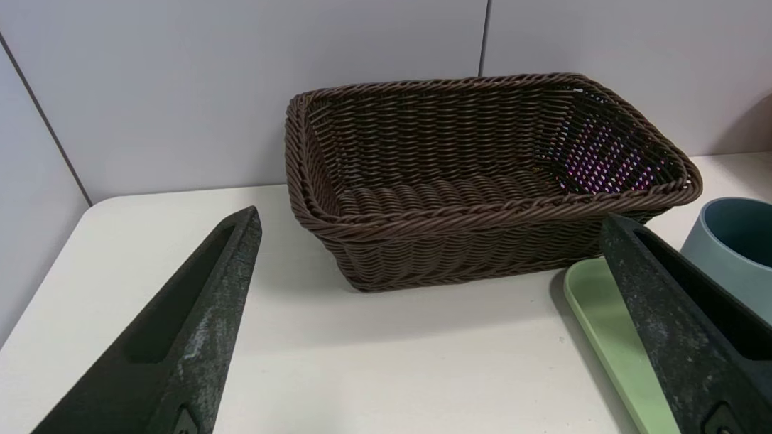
### Tell me the distance from the viewpoint to the blue-grey cup. Measure in centimeters. Roughly is fine. Answer in JSON.
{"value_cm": 30}

### If you measured the dark brown basket with a tape, what would you get along its longest side? Measure in centimeters. Roughly is fine. Answer in JSON.
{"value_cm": 30}

### Please report the distance between the lens and the dark brown basket. Measure in centimeters. Roughly is fine. Answer in JSON.
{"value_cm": 48}

### Between the dark brown basket at pixel [461, 175] and the blue-grey cup at pixel [755, 246], what's the distance? Measure in centimeters. Roughly is fine. Answer in JSON.
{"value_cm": 25}

